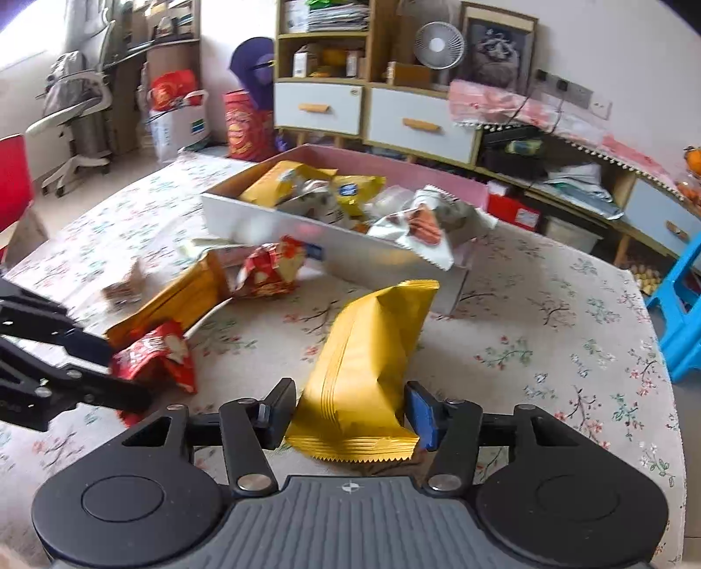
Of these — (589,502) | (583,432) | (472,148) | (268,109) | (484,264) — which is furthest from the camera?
(268,109)

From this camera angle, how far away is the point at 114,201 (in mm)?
385

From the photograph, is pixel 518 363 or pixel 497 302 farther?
pixel 497 302

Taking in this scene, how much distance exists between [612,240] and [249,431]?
1392mm

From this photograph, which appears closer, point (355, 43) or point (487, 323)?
point (487, 323)

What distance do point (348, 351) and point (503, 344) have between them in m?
0.152

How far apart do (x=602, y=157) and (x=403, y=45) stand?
75.9 centimetres

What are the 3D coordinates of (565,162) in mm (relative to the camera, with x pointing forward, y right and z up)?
(812, 695, 478)

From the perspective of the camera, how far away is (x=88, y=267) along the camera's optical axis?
269mm

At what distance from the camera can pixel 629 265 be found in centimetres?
87.7

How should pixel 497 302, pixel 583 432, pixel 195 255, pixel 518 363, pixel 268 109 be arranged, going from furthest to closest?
1. pixel 268 109
2. pixel 497 302
3. pixel 195 255
4. pixel 518 363
5. pixel 583 432

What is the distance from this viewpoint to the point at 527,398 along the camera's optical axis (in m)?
0.190

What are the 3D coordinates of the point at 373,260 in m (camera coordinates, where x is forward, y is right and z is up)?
(0.237, 0.016, 0.035)

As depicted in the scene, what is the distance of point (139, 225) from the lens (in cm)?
33.2

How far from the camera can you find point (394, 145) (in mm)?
1003

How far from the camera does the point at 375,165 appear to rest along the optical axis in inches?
15.00

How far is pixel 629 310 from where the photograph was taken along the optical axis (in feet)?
0.882

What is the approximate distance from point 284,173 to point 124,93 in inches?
83.36

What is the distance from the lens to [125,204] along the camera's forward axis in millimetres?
378

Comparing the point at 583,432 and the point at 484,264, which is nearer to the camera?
the point at 583,432

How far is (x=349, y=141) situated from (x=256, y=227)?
101.0 centimetres

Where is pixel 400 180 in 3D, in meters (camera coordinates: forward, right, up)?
(0.379, 0.059, 0.159)

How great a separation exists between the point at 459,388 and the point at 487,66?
48.28 inches
